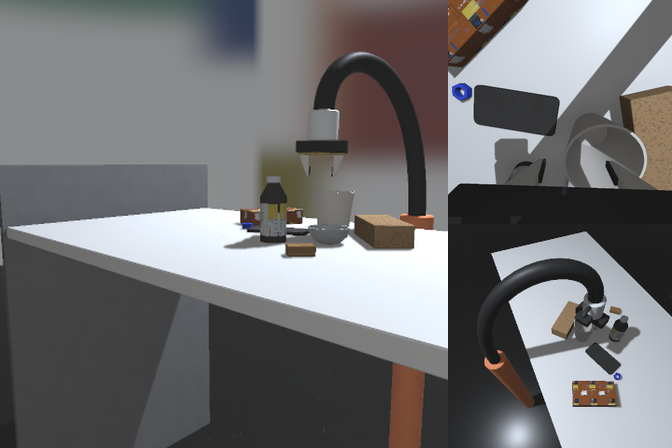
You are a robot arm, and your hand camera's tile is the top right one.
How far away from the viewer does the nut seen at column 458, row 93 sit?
252 millimeters
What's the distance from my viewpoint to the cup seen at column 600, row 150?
243 millimeters
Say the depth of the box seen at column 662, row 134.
206 millimeters
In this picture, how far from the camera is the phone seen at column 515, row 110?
251 millimeters
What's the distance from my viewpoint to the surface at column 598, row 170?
206 millimeters
